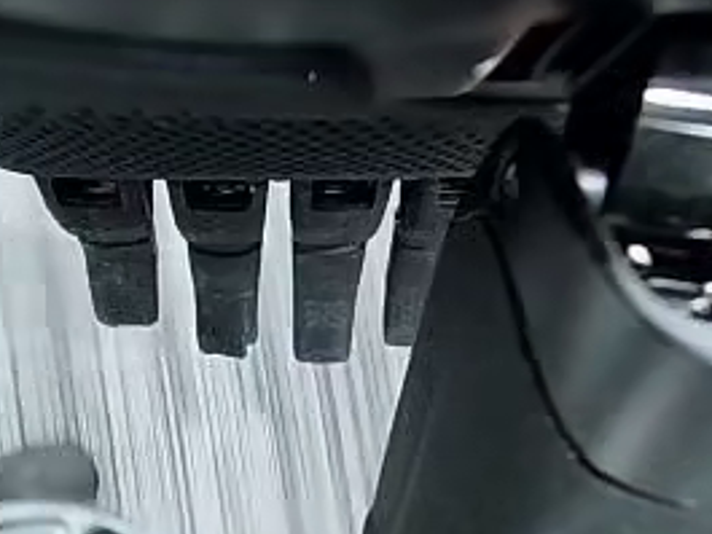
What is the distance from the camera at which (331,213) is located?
124 millimetres

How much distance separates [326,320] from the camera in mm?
169

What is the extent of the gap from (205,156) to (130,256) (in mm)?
68

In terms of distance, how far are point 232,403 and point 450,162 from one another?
1.840ft

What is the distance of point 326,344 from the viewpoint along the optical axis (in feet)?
0.591

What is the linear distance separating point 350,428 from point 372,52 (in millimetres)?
617

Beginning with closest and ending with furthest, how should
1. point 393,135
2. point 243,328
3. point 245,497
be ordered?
point 393,135, point 243,328, point 245,497

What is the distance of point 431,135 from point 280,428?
0.577 meters

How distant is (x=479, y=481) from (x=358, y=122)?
0.107 feet

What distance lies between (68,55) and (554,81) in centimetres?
3.7

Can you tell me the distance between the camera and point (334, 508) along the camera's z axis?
2.095 ft

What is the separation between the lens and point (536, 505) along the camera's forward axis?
5.9cm

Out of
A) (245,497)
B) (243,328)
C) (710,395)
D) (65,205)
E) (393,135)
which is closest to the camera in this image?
(710,395)

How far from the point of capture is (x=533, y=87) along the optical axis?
6.5cm

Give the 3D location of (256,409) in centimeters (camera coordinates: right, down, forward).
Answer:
(-7.8, 11.1, 62.9)

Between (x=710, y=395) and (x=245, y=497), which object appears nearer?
(x=710, y=395)

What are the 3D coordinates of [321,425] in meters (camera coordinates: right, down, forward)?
(-0.029, 0.127, 0.648)

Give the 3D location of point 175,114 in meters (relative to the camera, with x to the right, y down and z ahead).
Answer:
(-0.016, -0.013, 0.071)

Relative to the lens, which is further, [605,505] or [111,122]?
[111,122]

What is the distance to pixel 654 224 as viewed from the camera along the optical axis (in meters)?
0.062

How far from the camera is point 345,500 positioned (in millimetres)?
645

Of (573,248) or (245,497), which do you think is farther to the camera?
(245,497)

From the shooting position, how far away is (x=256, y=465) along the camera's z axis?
0.619 meters
